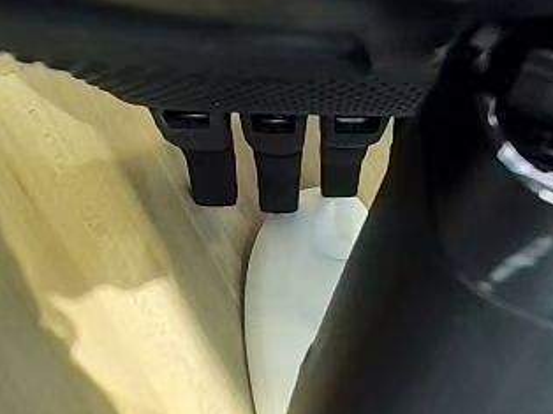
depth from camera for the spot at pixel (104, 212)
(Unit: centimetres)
roughly 16 cm

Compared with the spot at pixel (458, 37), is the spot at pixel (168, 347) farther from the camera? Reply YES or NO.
YES

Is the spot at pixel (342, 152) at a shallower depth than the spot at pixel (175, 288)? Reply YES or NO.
YES

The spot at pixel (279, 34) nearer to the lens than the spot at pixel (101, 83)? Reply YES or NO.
YES

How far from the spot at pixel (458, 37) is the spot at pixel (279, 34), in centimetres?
roughly 2 cm

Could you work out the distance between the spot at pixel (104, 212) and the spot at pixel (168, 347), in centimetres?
roughly 4 cm

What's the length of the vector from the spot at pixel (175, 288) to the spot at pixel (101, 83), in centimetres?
roughly 10 cm

